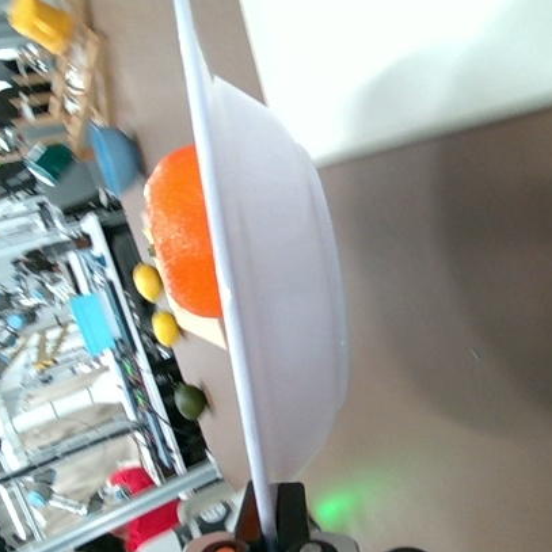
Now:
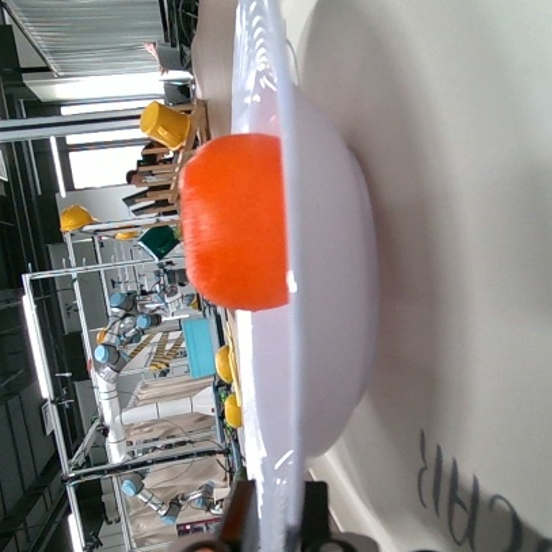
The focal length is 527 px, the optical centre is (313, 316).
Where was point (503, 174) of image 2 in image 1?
out of view
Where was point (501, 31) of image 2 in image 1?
out of view
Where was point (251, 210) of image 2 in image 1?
out of view
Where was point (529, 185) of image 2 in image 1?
out of view
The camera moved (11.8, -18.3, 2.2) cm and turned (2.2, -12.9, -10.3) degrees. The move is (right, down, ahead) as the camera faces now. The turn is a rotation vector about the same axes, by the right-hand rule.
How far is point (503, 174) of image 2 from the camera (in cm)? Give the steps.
Match in image 1: out of view, so can't triangulate
Estimated depth ≈ 10.7 cm
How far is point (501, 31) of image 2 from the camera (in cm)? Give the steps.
Match in image 1: out of view, so can't triangulate
Estimated depth ≈ 10.1 cm
